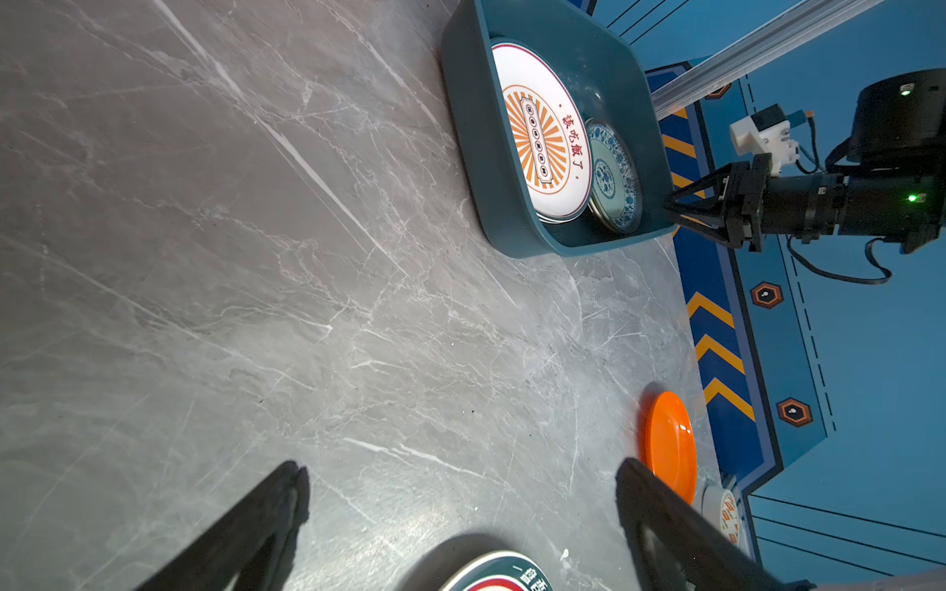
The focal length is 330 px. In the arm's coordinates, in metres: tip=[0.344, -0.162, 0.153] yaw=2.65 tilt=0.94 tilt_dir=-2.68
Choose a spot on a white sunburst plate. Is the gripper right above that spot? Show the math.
White sunburst plate: at (547, 124)
Where the gripper would land: (313, 429)
Gap right in the picture ≈ 0.209 m
Gap up in the picture ≈ 0.284 m
Picture right, in the arm's axes = (cos(yaw), sin(yaw)) = (cos(2.65), sin(2.65)) = (-0.882, 0.472)
Picture up, in the arm's axes = (-sin(yaw), cos(yaw)) = (-0.472, -0.882)
Move = gap right × picture right + gap up × picture up = 0.209 × (-0.882, 0.472) + 0.284 × (-0.472, -0.882) = (-0.318, -0.152) m
Target = tip + move = (0.344, -0.162) + (-0.318, -0.152) = (0.026, -0.314) m
Length of the move = √((-0.318)² + (-0.152)²) = 0.352 m
Lined up (within 0.02 m)? 0.352 ≥ 0.02, so no
